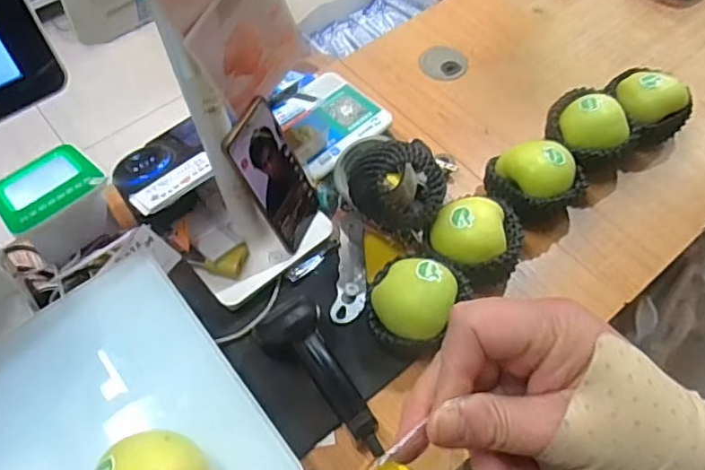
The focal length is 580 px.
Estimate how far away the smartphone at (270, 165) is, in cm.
59.0
